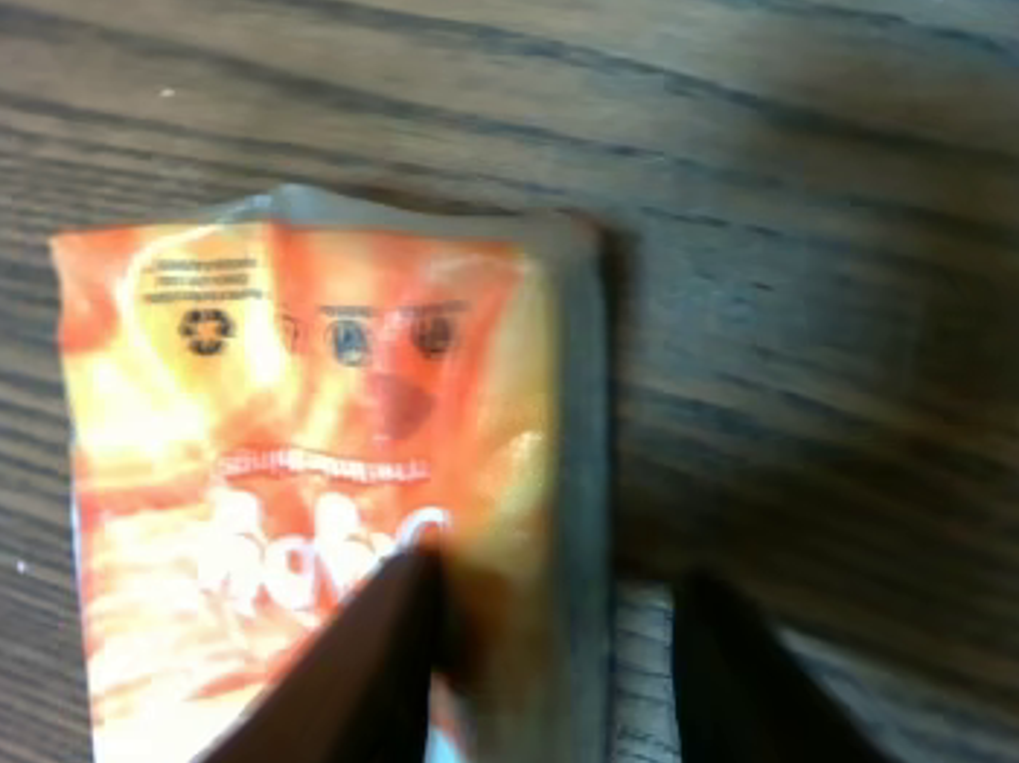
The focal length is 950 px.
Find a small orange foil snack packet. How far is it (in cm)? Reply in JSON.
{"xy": [333, 350], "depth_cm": 9.8}
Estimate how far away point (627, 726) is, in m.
0.108
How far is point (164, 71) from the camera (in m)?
0.116
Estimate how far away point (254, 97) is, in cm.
11.3
